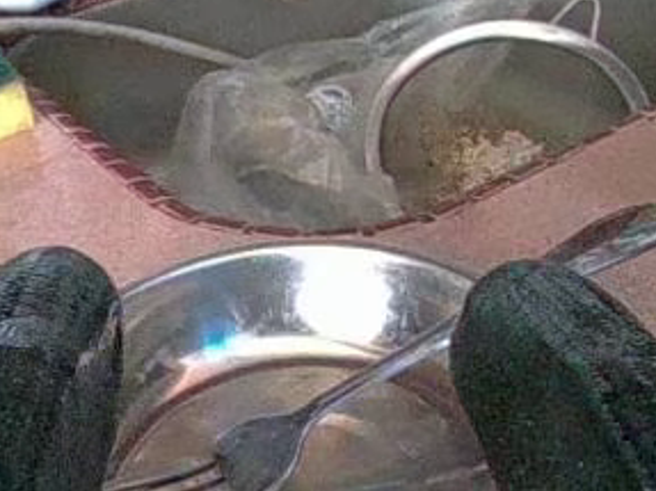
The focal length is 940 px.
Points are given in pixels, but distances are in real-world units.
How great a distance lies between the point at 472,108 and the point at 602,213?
0.31 m

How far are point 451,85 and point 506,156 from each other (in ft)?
0.19

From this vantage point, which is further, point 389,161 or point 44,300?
point 389,161

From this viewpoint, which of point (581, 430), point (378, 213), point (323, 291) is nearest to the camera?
point (581, 430)

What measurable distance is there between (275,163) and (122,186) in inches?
8.27

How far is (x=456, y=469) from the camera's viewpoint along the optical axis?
0.23 meters

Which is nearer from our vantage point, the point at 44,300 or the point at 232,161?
the point at 44,300

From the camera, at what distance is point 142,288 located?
248 mm

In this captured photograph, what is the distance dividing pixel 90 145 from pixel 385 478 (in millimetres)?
215

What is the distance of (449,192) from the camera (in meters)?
0.61

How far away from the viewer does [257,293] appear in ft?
0.84

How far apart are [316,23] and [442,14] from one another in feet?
0.29

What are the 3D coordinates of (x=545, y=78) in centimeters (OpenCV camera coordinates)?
(13.6, -10.7, 60.3)

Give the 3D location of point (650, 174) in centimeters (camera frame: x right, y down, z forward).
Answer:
(11.3, -2.5, 33.9)

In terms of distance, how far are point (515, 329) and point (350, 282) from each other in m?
0.17

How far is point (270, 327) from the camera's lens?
0.26 m

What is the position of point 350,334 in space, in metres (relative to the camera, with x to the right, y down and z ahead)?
(0.006, 0.025, 0.258)

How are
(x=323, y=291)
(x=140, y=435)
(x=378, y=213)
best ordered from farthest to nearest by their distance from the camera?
(x=378, y=213) → (x=323, y=291) → (x=140, y=435)

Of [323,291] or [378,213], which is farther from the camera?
[378,213]

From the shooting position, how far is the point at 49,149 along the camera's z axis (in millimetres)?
381

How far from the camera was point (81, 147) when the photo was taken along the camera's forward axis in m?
0.38

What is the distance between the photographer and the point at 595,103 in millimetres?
585

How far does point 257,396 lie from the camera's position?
245 mm
